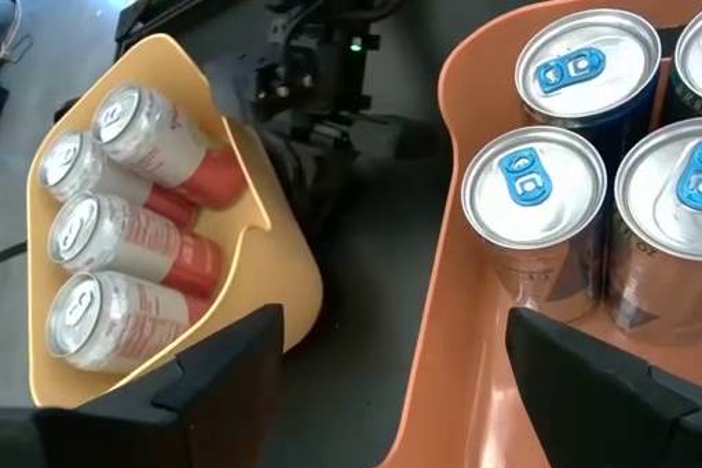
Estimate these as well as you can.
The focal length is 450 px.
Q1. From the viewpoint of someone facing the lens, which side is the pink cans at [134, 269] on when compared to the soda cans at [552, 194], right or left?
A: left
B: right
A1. B

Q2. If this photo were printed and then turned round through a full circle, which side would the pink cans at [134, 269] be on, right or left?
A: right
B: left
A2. B

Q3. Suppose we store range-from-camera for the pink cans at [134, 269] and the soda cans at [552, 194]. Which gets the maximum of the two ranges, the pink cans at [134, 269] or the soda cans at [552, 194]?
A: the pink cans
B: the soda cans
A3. A

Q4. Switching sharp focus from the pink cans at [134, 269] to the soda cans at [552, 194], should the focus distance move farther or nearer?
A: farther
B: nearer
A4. B

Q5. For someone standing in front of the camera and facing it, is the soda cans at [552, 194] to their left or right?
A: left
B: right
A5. A

